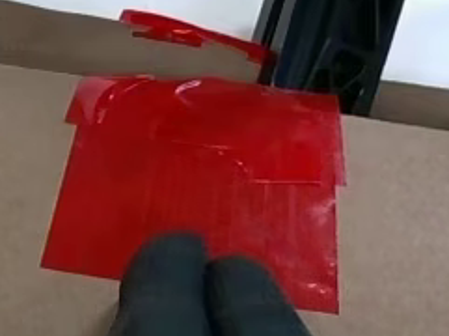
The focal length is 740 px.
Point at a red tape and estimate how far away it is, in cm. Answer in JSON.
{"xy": [202, 178], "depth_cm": 12.2}
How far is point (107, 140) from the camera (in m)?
0.125
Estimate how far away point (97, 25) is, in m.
0.170
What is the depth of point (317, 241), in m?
0.116
